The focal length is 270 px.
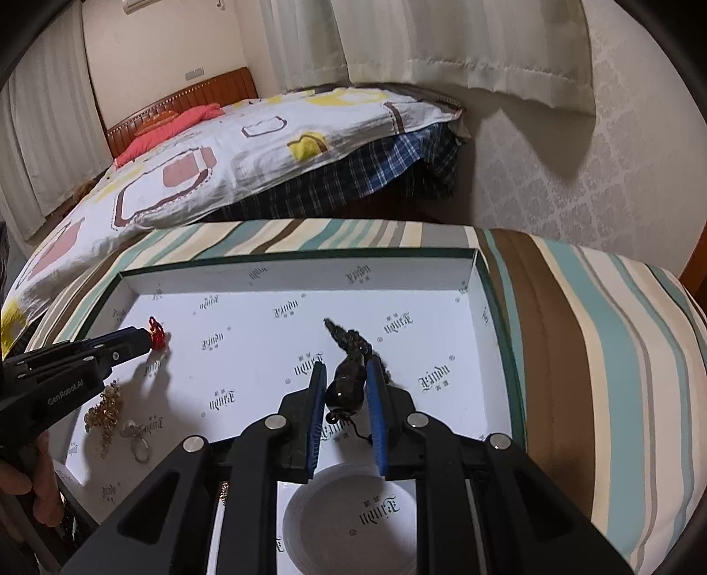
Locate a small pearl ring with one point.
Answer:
[136, 436]

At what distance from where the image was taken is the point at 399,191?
2.666 ft

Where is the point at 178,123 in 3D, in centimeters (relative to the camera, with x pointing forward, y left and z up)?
(131.6, 116.8, 126.4)

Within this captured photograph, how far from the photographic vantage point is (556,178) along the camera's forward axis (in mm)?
448

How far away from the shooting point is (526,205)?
0.576m

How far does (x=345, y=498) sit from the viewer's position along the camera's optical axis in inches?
4.03

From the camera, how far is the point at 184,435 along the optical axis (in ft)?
0.428

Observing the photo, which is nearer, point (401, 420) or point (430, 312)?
point (401, 420)

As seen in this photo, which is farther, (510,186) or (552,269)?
(510,186)

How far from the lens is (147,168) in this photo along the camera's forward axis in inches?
20.92

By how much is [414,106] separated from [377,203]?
31.1 centimetres

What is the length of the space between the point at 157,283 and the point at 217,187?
32.3cm

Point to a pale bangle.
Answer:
[348, 518]

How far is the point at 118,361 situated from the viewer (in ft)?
0.422

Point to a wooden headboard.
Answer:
(176, 96)

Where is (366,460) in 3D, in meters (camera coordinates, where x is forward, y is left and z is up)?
(0.114, -0.011, -0.075)

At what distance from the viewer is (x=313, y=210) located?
61.0 centimetres

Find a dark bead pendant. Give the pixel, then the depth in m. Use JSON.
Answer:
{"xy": [347, 383], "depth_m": 0.119}

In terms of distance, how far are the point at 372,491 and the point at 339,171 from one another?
61.3cm

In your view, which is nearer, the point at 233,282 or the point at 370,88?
the point at 233,282

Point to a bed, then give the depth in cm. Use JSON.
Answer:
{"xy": [230, 150], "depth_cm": 49.8}

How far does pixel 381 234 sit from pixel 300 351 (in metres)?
0.150
